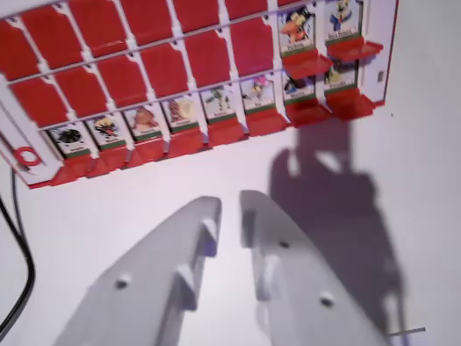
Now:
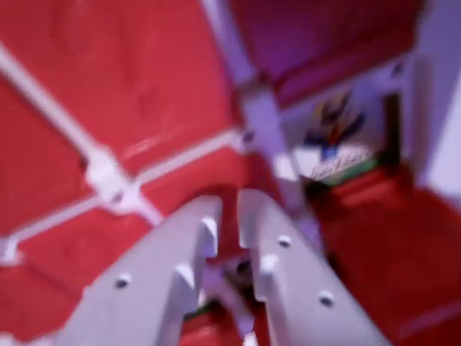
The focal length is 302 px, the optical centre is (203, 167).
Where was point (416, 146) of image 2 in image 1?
[366, 24]
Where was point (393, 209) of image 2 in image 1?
[355, 45]
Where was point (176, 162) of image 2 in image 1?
[292, 6]
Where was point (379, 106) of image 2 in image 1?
[357, 9]
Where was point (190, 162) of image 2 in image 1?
[295, 7]
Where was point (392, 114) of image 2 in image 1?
[361, 14]
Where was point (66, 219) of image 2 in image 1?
[250, 19]
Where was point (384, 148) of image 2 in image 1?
[357, 30]
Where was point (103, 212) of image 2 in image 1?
[262, 20]
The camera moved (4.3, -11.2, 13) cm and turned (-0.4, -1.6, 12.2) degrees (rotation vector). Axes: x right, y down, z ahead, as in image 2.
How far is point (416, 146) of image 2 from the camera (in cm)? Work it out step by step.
Same point in image 1: (366, 24)
Lens distortion: small
Corrected for the turn = (366, 24) rotated by (0.4, 1.6, -12.2) degrees = (343, -13)
Parallax in y = -13 − 146 = -159 px
Pixels from centre = -13 − 167 = -180 px
Depth = (focal length × move down − pixels from centre × move ahead) / parallax = (302 × (-11.2) − (-180) × 13) / (-159) = (-3382.4 − (-2340)) / (-159) = -1042.4 / (-159) = 6.6 cm
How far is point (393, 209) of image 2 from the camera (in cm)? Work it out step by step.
Same point in image 1: (355, 45)
Lens distortion: small
Corrected for the turn = (355, 45) rotated by (0.4, 1.6, -12.2) degrees = (336, 10)
Parallax in y = 10 − 209 = -199 px
Pixels from centre = 10 − 167 = -157 px
Depth = (focal length × move down − pixels from centre × move ahead) / parallax = (302 × (-11.2) − (-157) × 13) / (-199) = (-3382.4 − (-2041)) / (-199) = -1341.4 / (-199) = 6.7 cm
